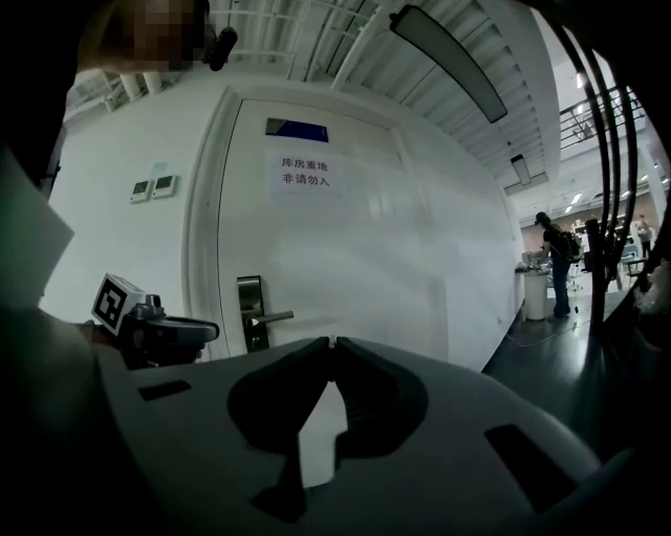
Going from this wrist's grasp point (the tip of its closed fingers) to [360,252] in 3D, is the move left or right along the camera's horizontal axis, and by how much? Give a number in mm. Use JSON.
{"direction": "right", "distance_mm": 101}

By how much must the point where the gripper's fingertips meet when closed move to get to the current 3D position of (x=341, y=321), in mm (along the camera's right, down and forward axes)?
(25, 154, 449)

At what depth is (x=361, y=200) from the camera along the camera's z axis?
661 mm

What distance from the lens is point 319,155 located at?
615mm

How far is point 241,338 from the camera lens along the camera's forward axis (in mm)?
429

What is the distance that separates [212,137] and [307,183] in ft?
1.460

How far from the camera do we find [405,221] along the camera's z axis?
0.746 metres

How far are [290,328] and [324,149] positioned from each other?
29.87 inches

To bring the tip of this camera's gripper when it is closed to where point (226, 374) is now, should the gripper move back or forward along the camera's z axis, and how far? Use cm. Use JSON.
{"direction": "back", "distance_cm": 6.2}

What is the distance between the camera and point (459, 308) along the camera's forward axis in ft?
2.779

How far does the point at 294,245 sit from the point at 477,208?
5.745 feet

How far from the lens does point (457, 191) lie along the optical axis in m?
1.069

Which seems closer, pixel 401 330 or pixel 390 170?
pixel 401 330

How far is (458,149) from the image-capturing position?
53.22 inches

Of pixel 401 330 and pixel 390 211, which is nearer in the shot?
pixel 401 330

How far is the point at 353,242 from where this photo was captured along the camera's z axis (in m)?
0.619

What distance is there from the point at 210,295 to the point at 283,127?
757 millimetres

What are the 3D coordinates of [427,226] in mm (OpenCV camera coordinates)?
(512, -217, 809)

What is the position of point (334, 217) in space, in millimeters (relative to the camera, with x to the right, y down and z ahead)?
(-5, -188, 603)

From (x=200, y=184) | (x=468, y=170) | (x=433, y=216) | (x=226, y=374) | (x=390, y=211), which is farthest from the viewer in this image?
(x=468, y=170)

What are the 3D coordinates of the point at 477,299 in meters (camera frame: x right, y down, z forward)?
(1.082, 0.267, 0.963)

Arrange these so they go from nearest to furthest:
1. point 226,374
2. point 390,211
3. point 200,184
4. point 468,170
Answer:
point 226,374, point 200,184, point 390,211, point 468,170

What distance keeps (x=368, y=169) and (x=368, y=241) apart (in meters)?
0.384

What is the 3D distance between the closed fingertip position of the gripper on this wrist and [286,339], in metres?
0.448

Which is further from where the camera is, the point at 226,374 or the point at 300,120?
the point at 300,120

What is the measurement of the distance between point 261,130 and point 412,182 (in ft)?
2.743

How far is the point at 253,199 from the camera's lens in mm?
495
